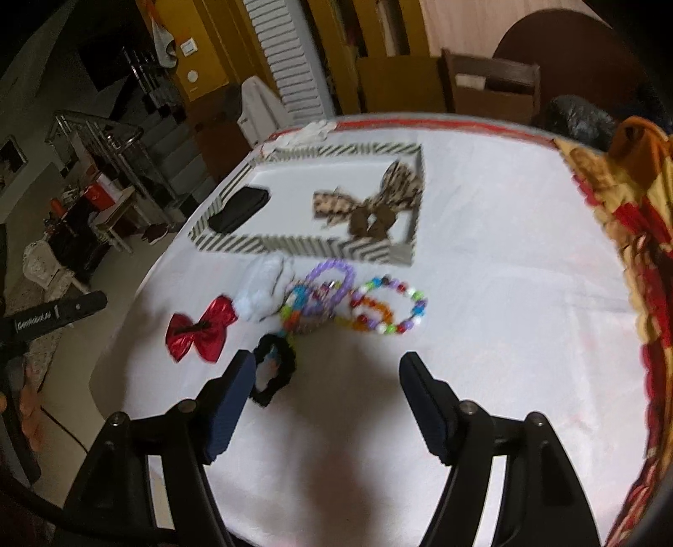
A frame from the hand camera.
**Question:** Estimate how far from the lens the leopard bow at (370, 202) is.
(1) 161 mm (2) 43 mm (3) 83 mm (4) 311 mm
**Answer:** 4

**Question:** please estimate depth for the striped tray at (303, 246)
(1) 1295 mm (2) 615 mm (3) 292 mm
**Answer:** 3

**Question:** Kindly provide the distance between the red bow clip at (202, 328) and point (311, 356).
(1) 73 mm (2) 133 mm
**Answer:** 2

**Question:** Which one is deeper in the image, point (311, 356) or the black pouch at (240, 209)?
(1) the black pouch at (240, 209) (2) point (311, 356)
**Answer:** 1

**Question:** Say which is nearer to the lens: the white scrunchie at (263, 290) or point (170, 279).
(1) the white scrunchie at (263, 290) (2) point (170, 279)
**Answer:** 1

